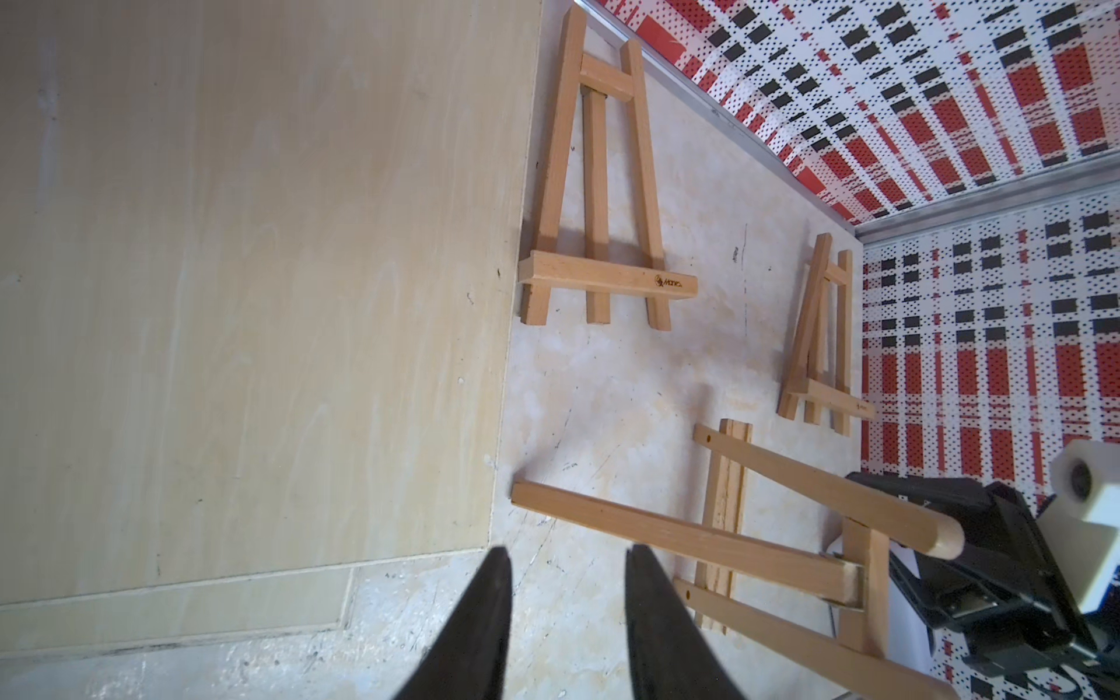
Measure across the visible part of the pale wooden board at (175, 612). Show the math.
Physical size ~ 2.8 cm
Edges: (173, 586), (179, 641)
Size in pixels = sqrt((179 - 173)**2 + (641 - 586)**2) = 55 px
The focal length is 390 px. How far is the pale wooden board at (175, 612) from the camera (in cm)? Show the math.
Distance from the camera = focal length * physical size / size in pixels = 390 * 2.8 / 55 = 19.9 cm
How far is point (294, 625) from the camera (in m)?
0.238
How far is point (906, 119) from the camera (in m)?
0.540
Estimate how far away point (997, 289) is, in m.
0.612
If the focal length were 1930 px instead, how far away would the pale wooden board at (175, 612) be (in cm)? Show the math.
Distance from the camera = focal length * physical size / size in pixels = 1930 * 2.8 / 55 = 98.3 cm
